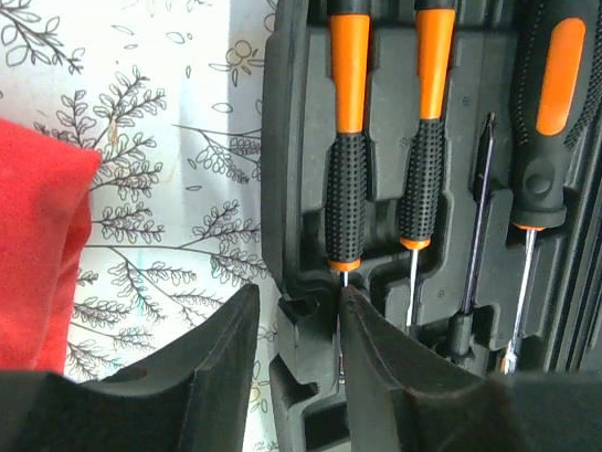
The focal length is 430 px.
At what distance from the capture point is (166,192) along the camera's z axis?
137 mm

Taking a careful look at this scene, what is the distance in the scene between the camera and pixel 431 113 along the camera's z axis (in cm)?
13.0

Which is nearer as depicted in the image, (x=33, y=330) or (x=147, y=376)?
(x=147, y=376)

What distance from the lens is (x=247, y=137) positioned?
0.143m

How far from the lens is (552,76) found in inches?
5.24

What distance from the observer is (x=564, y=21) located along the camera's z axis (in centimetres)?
12.7

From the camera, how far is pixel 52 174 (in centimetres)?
10.4

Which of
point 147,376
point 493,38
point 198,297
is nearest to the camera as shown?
point 147,376

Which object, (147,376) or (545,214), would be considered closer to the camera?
(147,376)

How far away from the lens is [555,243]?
0.176 metres

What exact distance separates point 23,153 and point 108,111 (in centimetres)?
3.0

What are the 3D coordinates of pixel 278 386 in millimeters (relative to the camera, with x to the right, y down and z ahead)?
(-8, 56, 148)

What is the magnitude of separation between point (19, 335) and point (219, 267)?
63 mm

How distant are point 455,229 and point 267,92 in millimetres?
80

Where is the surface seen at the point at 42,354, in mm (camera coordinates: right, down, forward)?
(-74, 37, 121)

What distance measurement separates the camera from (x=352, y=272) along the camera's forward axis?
0.139 meters

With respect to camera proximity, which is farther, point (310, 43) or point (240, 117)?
point (240, 117)

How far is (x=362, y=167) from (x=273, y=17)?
5.5cm

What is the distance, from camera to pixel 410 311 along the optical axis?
0.513ft

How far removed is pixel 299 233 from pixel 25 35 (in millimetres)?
88

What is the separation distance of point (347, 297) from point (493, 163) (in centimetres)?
7.1

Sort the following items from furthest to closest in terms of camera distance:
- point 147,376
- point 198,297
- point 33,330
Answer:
point 198,297 → point 33,330 → point 147,376

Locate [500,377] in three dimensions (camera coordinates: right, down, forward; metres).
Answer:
(0.017, 0.013, 0.035)
